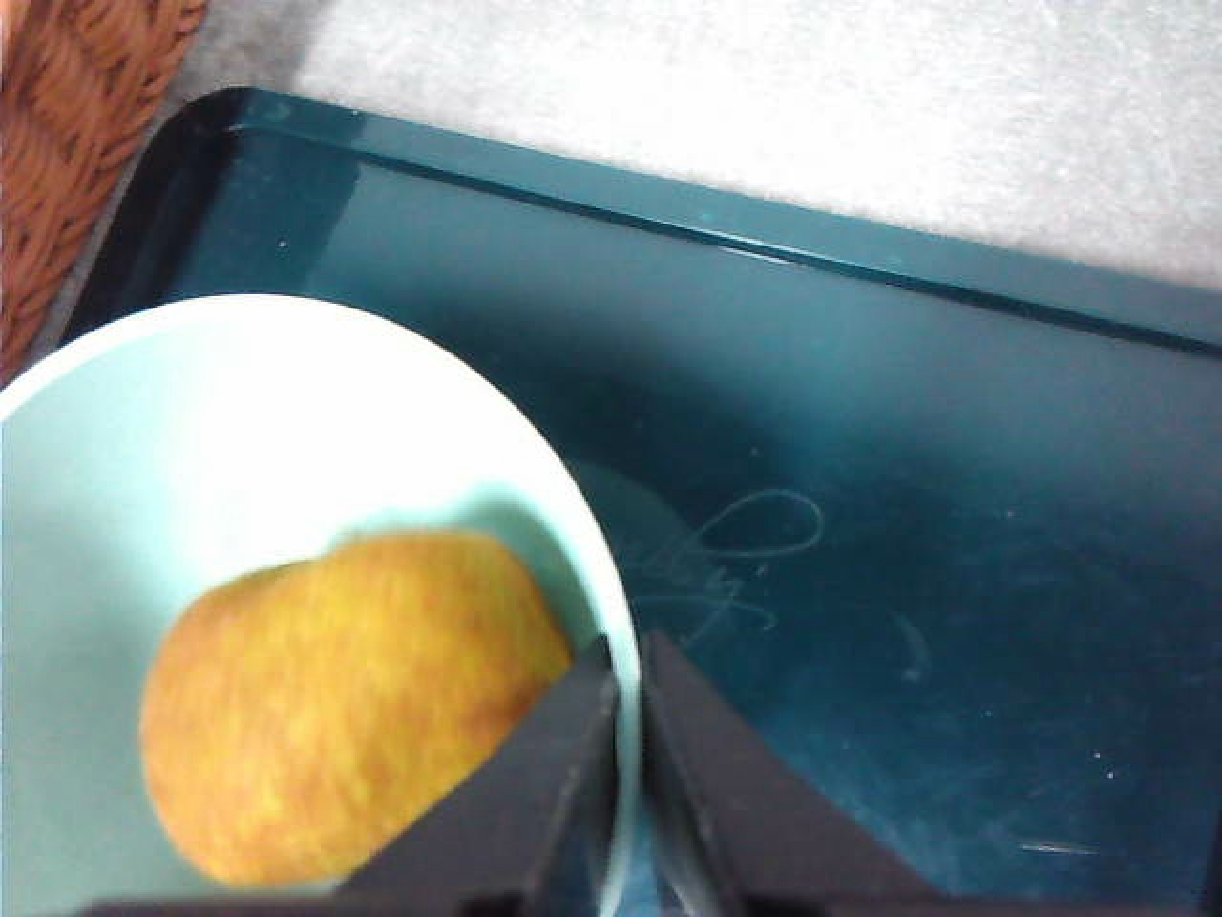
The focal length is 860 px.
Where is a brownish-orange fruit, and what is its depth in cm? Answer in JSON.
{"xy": [329, 692], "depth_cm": 11.8}
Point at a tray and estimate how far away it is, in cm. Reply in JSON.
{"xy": [902, 472], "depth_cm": 16.1}
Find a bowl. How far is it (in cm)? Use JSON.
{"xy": [205, 440], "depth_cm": 14.2}
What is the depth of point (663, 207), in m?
0.179
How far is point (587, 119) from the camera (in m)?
0.192
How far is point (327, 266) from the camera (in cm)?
19.6
